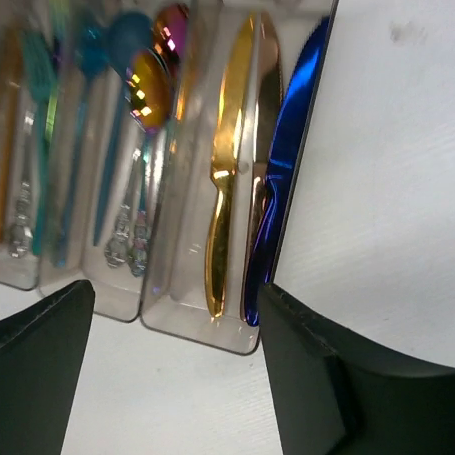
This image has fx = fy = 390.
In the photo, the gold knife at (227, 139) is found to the right of the gripper.
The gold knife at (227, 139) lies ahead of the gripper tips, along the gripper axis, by 171 mm.
